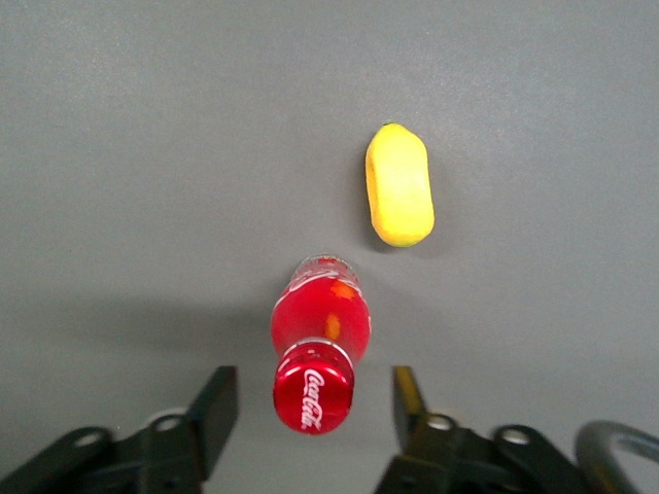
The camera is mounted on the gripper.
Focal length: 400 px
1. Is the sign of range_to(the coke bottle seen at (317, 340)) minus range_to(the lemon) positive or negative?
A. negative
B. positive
A. negative
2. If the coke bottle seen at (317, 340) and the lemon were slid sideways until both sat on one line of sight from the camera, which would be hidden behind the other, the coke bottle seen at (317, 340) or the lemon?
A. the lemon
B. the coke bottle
A. the lemon
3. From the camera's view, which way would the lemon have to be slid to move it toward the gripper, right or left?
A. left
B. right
A. left
